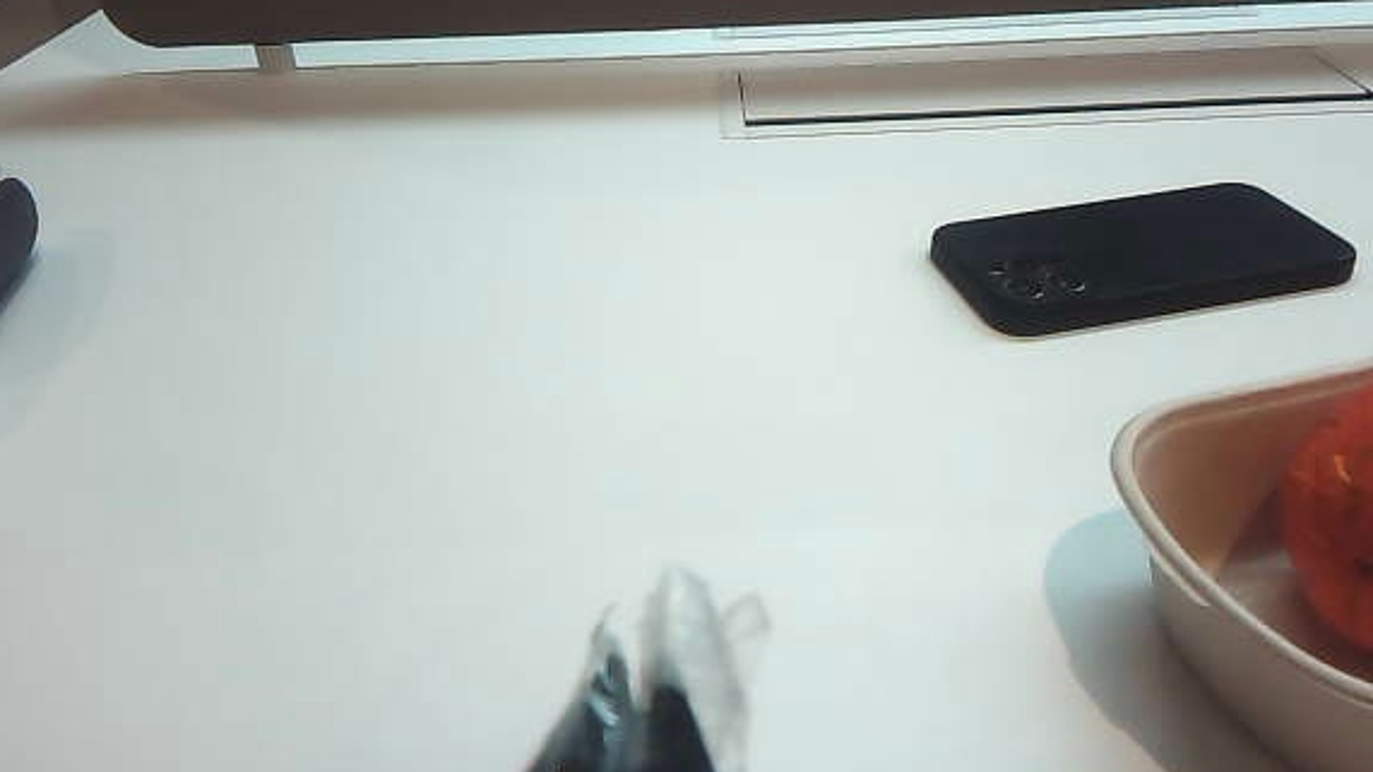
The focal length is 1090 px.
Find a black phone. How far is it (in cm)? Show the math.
Position in the image: (1059, 270)
Endpoints: (955, 284), (1328, 229)
Span in pixels = √((1328 - 955)² + (284 - 229)²) = 377 px
Actual span ≈ 16.9 cm
Distance from the camera = focal length · actual span / span in pixels = 1090 · 16.9 / 377 = 48.9 cm
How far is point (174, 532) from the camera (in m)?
0.34
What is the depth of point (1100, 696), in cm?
28.0
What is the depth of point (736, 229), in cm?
51.6
